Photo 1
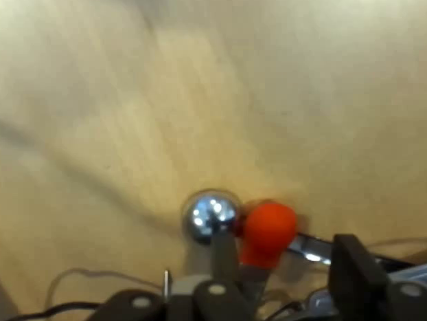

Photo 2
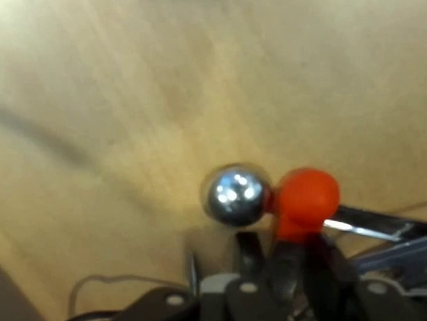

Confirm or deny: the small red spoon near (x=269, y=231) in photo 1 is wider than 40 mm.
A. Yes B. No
B.
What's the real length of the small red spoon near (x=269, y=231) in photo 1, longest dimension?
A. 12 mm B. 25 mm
B.
